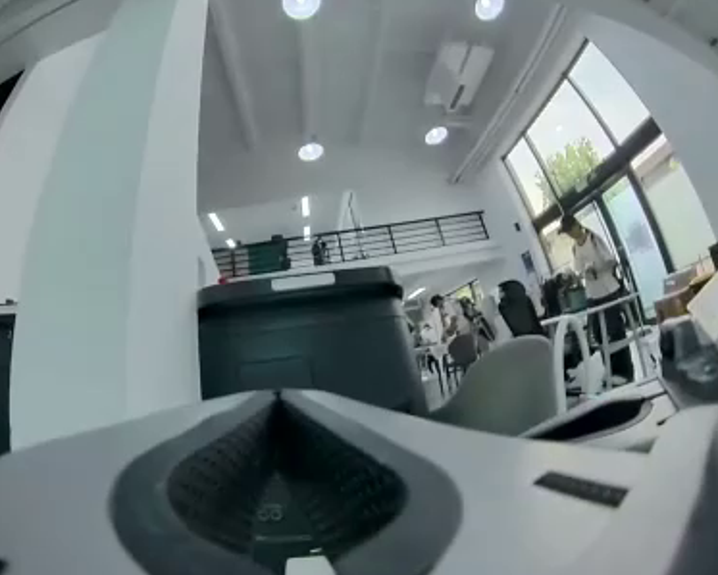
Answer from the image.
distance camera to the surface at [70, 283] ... 25.3 cm
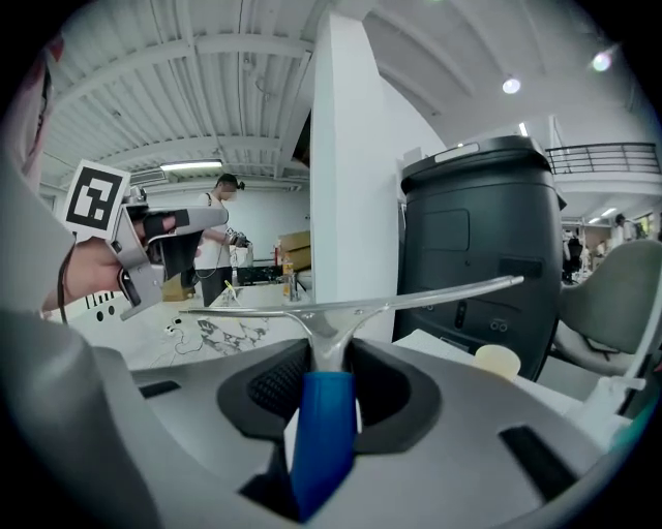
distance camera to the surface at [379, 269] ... 48.1 cm
